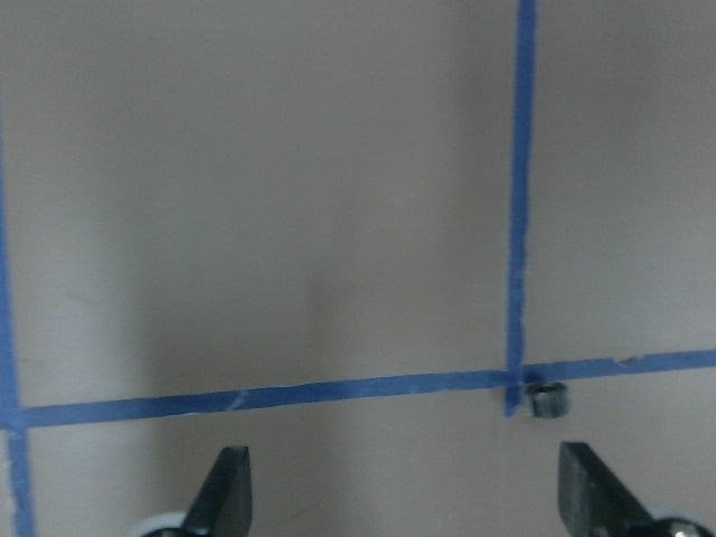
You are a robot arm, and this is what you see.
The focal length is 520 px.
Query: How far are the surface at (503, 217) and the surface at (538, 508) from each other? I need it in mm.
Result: 158 millimetres
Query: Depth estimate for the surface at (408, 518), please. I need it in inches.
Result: 10.7 inches
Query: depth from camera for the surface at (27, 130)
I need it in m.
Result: 0.231 metres
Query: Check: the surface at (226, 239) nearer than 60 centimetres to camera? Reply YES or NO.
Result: YES
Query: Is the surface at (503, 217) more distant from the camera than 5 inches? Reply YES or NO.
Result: YES
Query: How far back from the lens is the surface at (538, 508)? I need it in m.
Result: 0.280 metres
